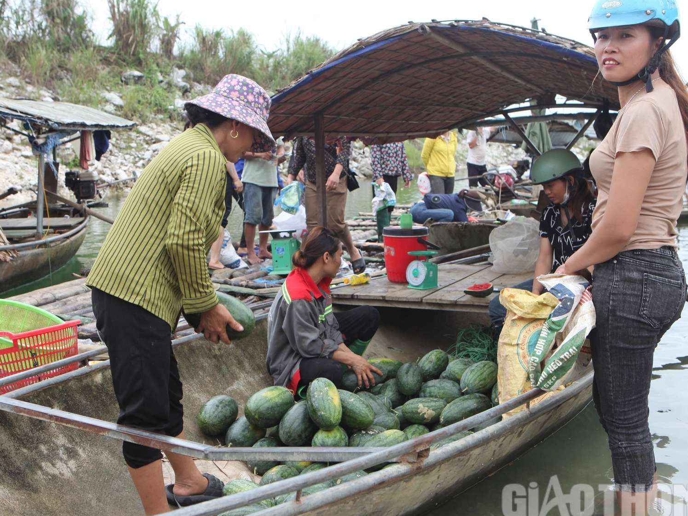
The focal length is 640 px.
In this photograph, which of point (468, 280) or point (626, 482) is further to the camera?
point (468, 280)

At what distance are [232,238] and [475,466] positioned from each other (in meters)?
10.2

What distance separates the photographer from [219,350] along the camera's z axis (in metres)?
4.13

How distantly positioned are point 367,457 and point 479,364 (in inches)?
69.0

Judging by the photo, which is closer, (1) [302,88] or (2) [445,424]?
(2) [445,424]

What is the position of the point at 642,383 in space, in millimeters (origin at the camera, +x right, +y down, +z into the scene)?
(1187, 501, 2596)

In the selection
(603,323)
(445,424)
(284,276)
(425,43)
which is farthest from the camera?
(284,276)

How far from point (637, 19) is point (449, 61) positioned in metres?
2.64

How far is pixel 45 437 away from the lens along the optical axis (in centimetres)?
297

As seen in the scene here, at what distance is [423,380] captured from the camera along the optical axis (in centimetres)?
417

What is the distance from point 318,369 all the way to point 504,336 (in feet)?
3.54

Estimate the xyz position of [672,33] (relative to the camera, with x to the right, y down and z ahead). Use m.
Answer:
(1.26, -0.86, 2.51)

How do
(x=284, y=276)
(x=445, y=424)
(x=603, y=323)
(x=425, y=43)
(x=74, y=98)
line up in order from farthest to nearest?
(x=74, y=98) → (x=284, y=276) → (x=425, y=43) → (x=445, y=424) → (x=603, y=323)

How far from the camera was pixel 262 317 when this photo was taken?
4548mm

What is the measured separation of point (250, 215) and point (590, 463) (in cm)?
513

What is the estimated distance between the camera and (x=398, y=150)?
31.4 feet

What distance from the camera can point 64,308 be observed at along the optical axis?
20.4 ft

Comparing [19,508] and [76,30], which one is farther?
[76,30]

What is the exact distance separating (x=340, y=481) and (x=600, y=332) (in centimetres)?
129

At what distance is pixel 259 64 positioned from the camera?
26.4m

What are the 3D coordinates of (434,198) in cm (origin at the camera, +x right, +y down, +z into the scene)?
(128, -84, 911)

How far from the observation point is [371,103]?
5767 millimetres

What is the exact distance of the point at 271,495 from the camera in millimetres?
2016
